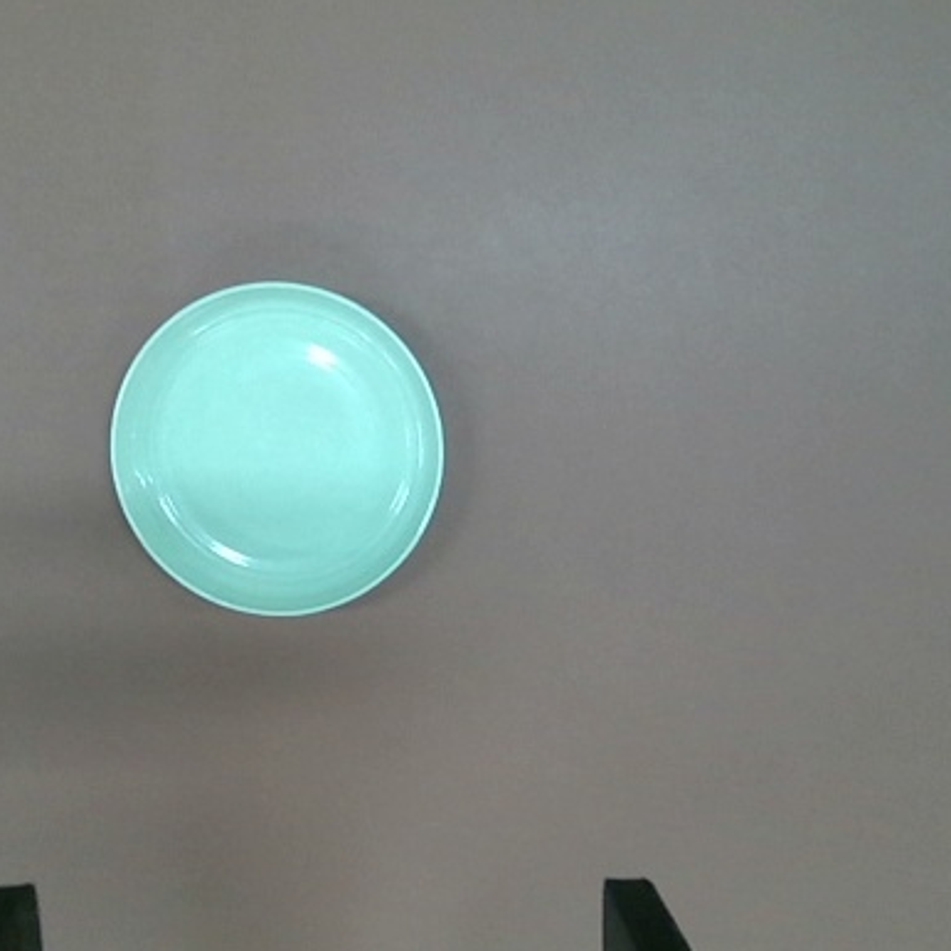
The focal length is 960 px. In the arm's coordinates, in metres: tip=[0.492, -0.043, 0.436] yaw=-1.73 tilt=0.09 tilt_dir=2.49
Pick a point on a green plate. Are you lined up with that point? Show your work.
Green plate: pixel (277, 442)
Going straight down, the gripper lands at: (388, 513)
Offset right in the picture ≈ -0.068 m
Offset up in the picture ≈ 0.044 m
Picture right, in the arm's axes = (cos(yaw), sin(yaw)) = (cos(-1.73), sin(-1.73)) = (-0.159, -0.987)
Picture up, in the arm's axes = (-sin(yaw), cos(yaw)) = (0.987, -0.159)
Move = offset right * picture right + offset up * picture up = -0.068 * (-0.159, -0.987) + 0.044 * (0.987, -0.159) = (0.054, 0.060) m
Goal = tip + move = (0.492, -0.043) + (0.054, 0.060) = (0.546, 0.017) m
Distance to move = sqrt(0.054^2 + 0.060^2) = 0.081 m
Lined up (within 0.02 m)? 0.081 >= 0.02, so no
